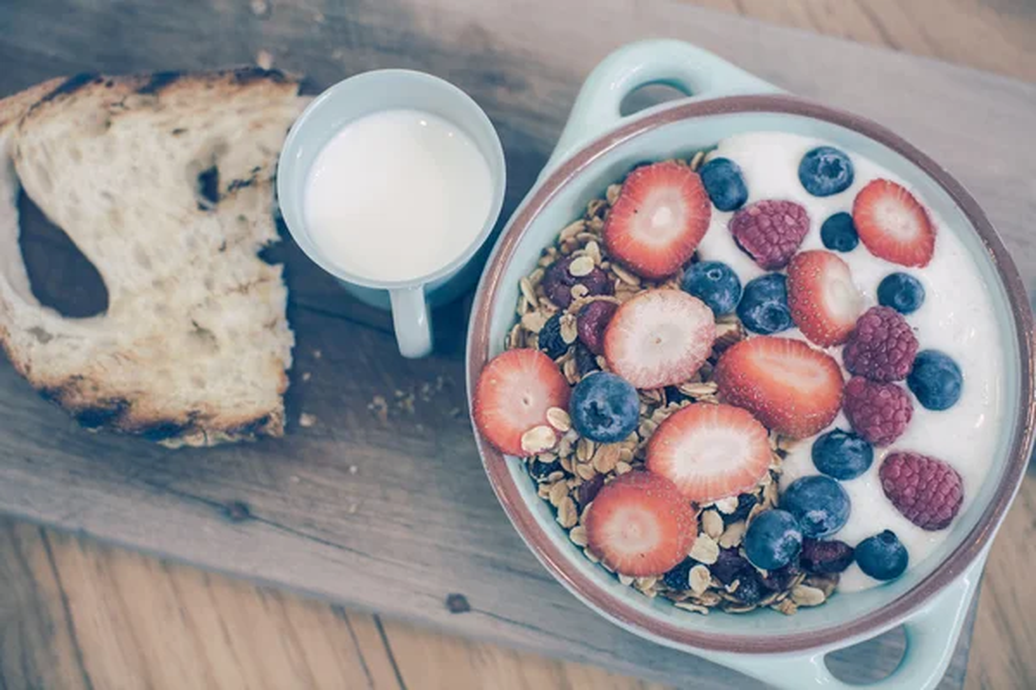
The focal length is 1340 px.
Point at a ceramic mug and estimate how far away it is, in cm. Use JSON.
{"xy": [339, 118], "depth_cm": 39.8}
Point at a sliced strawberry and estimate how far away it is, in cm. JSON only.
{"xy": [781, 383], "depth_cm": 36.1}
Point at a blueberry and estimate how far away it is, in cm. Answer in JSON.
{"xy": [605, 407], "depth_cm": 35.3}
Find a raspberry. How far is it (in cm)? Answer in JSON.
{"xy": [922, 489], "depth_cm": 35.7}
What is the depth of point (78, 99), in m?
0.419
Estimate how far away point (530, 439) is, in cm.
36.4
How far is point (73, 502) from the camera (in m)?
0.417
